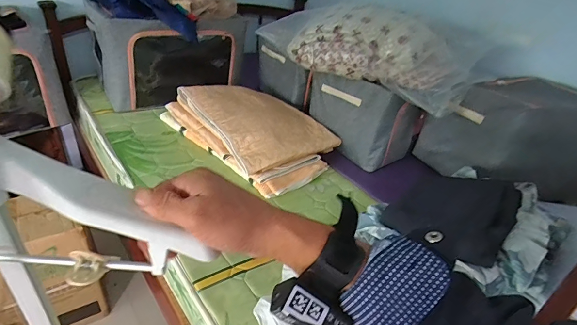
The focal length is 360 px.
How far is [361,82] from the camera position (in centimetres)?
123.0

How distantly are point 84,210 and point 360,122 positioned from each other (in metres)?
1.060

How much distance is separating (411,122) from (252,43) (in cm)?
88.2

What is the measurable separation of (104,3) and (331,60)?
0.918m

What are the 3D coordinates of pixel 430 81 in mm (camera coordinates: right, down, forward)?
(447, -255, 1138)

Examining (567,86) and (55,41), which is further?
(55,41)

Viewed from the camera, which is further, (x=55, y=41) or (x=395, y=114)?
(x=55, y=41)

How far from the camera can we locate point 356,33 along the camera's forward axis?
1.167 metres

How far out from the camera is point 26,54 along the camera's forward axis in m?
1.295

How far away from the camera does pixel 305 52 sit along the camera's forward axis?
1.251m

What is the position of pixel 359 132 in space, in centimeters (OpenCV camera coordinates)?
(25.0, -10.5, 127.3)

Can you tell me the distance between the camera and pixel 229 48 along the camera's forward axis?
5.061 feet

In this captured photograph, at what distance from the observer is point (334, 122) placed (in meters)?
1.349

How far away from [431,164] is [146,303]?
48.56 inches

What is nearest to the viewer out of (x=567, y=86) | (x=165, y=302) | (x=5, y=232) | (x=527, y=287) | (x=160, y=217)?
(x=160, y=217)

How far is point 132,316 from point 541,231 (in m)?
1.422

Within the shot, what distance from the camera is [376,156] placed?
1.272 m

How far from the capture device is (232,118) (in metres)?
1.243

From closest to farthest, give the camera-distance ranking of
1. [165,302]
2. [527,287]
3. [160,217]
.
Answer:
[160,217]
[527,287]
[165,302]

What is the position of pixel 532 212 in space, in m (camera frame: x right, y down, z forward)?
(0.565, 0.115, 0.839)

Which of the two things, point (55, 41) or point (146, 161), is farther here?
point (55, 41)

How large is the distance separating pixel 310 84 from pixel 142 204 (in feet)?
3.944

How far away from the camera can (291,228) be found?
31.2 centimetres
